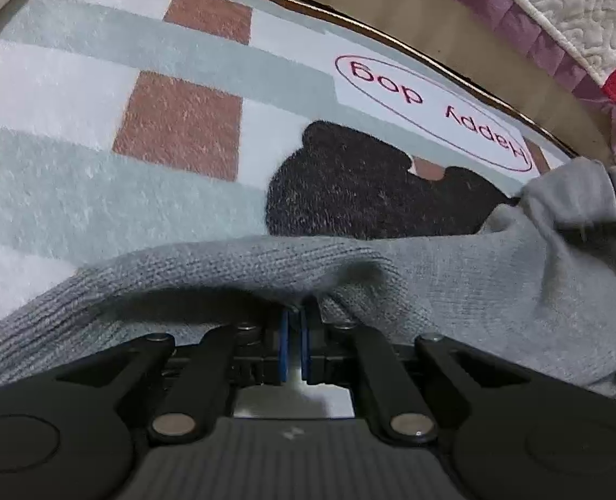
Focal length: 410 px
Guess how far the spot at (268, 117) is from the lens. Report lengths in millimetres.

248 mm from the camera.

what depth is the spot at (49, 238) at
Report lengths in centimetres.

15.0 cm, roughly.

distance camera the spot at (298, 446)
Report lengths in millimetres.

It's about 61 mm away.

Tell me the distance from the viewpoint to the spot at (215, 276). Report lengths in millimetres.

126 mm or so.

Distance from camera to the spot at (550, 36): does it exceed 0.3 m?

Yes

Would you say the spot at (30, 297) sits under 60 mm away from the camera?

No

